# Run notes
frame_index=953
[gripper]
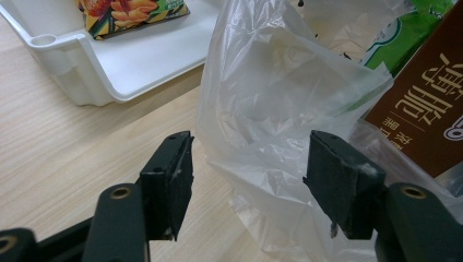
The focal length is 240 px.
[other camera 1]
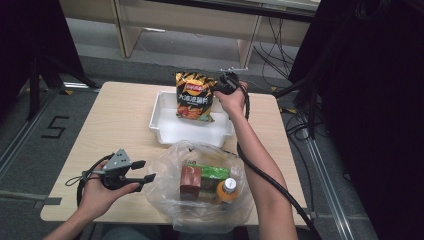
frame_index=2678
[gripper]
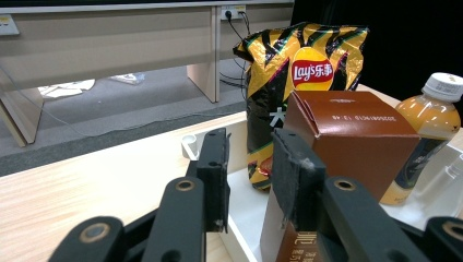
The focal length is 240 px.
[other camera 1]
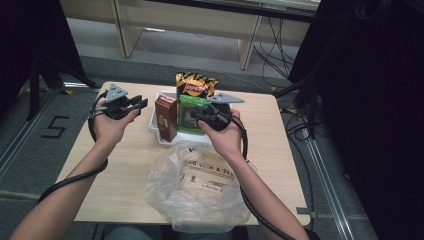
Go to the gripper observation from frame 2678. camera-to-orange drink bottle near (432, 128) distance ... 24.0 cm
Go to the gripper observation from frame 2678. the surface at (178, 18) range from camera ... 136.7 cm
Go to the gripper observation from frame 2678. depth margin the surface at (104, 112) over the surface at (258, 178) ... 131.1 cm
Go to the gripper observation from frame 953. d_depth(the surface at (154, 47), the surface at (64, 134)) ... 9.9 cm
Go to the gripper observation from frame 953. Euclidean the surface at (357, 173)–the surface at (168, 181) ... 5.6 cm
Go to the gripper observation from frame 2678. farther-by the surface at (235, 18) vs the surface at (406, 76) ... 42.4 cm
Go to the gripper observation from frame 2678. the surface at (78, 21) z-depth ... 115.3 cm
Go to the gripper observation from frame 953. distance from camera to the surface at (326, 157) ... 8.5 cm
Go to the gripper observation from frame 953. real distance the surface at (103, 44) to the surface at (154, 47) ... 6.7 cm
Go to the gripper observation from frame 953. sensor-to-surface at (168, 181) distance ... 7.0 cm
